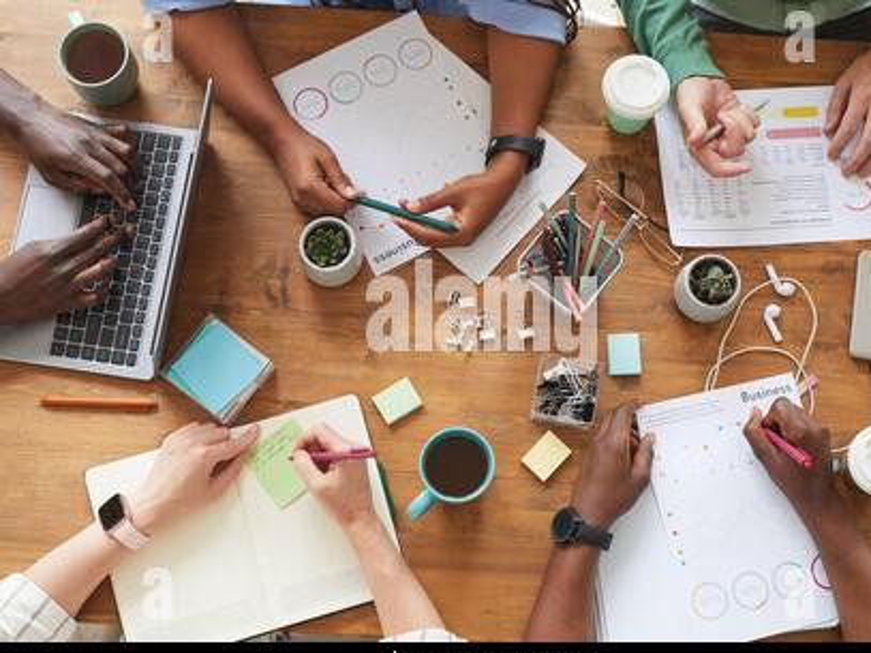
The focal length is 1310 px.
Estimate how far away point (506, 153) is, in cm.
166.4
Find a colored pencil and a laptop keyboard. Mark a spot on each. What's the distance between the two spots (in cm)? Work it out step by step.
Colored pencil: pixel (97, 403), depth ≈ 159.3 cm
Laptop keyboard: pixel (133, 262), depth ≈ 161.9 cm
Gap in the image plane ≈ 17.8 cm
Depth gap = 161.9 − 159.3 = 2.6 cm
Distance = √(gap in the image plane² + depth gap²) = √(17.8² + 2.6²) = 18.0 cm
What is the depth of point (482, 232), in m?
1.674
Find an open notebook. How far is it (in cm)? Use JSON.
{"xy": [240, 553], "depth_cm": 155.7}
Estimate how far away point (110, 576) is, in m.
1.546
